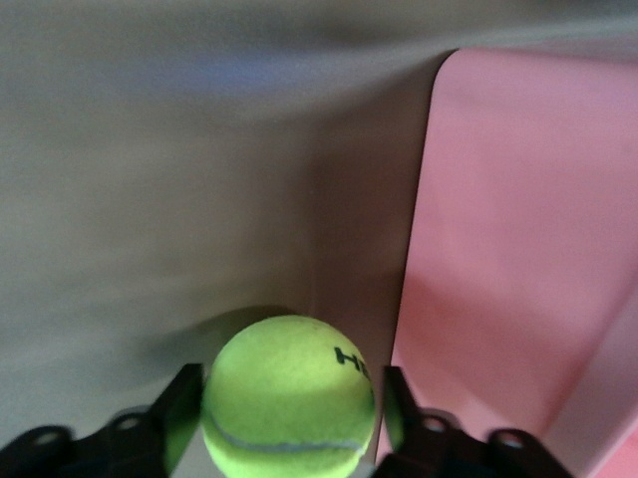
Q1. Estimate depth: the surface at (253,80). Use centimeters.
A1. 11.3

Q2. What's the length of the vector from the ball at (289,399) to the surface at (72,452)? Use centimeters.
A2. 6.1

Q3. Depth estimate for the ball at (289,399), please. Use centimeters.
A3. 12.3

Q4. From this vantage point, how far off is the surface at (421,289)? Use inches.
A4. 6.8

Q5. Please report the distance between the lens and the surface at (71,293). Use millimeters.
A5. 123

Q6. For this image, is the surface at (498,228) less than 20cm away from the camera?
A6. Yep.

